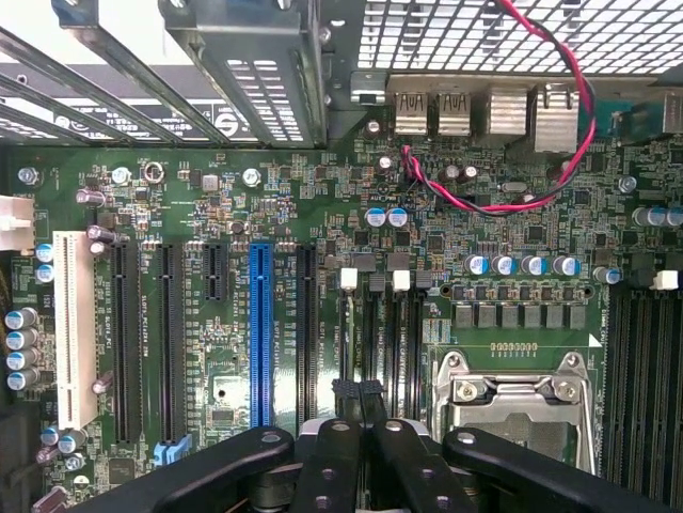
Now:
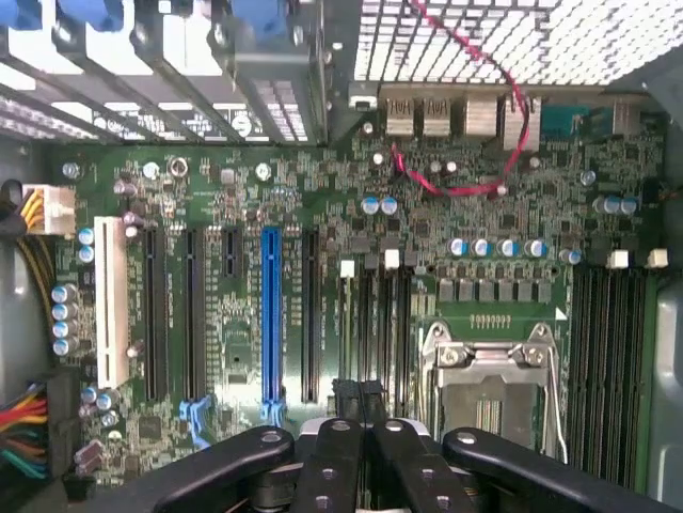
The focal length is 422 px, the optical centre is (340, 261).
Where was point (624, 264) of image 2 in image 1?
[673, 285]
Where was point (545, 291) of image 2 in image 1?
[578, 315]
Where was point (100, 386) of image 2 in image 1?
[61, 427]
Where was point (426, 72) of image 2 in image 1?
[445, 58]
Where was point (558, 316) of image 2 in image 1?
[592, 344]
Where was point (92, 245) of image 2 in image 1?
[51, 262]
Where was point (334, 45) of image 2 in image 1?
[334, 22]
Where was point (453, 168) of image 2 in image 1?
[472, 173]
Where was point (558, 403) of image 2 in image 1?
[592, 443]
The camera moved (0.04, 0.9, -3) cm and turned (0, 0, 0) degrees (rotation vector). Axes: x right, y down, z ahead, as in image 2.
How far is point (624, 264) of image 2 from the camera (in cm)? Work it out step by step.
Same point in image 1: (673, 285)
Lens distortion: small
Corrected for the turn = (673, 285) rotated by (0, 0, 0) degrees = (673, 285)
Shift in x = 673 - 624 = 49 px
Pixels from centre = 673 - 340 = 333 px
Depth = (focal length * move right - pixels from centre * move ahead) / shift = (422 * 0.04 - 333 * (-3)) / 49 = (16.88 - (-999)) / 49 = 1015.88 / 49 = 20.7 cm
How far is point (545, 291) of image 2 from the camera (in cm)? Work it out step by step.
Same point in image 1: (578, 315)
Lens distortion: small
Corrected for the turn = (578, 315) rotated by (0, 0, 0) degrees = (578, 315)
Shift in x = 578 - 545 = 33 px
Pixels from centre = 578 - 340 = 238 px
Depth = (focal length * move right - pixels from centre * move ahead) / shift = (422 * 0.04 - 238 * (-3)) / 33 = (16.88 - (-714)) / 33 = 730.88 / 33 = 22.1 cm
